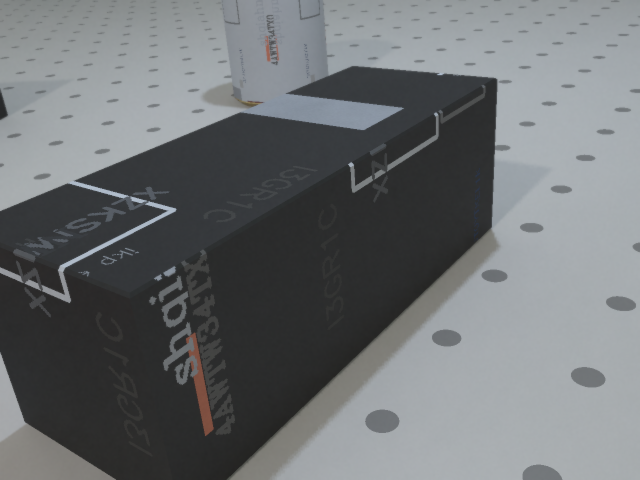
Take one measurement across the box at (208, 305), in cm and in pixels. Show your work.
Real size ≈ 19.8 cm
Edges: (12, 386), (492, 189)
Apparent size = √((492 - 12)² + (386 - 189)²) = 519 px
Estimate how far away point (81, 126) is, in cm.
50.2
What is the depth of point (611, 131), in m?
0.406
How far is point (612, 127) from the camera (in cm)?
41.2
